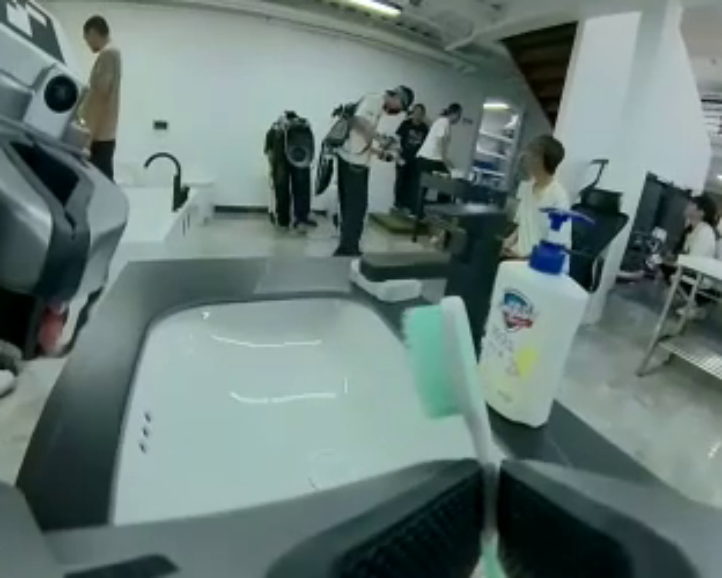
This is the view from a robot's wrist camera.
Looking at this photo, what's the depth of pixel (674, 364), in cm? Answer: 156.7 cm
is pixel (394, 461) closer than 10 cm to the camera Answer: No
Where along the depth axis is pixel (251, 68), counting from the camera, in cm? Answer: 391.1 cm
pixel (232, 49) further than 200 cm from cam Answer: Yes
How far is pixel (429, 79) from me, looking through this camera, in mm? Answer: 4298 mm
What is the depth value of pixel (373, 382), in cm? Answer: 36.3 cm
